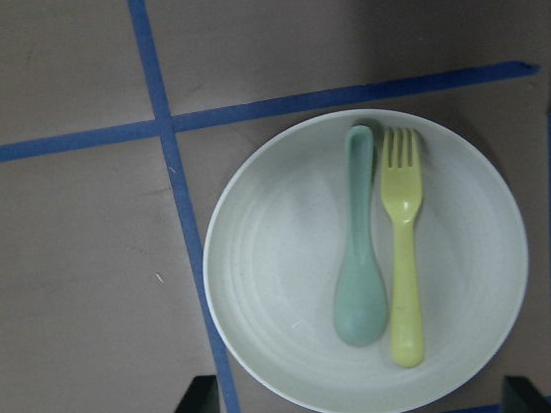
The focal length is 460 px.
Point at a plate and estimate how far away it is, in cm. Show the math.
Position in the image: (276, 232)
Opposite edges: (204, 263), (527, 263)
Span in pixels = 527 - 204 = 323 px
Actual span ~ 20.2 cm
Depth = focal length * actual span / span in pixels = 460 * 20.2 / 323 = 28.8 cm
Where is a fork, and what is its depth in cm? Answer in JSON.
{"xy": [402, 193], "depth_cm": 27.8}
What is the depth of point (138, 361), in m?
0.33
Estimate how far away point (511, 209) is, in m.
0.28
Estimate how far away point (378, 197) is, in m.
0.30
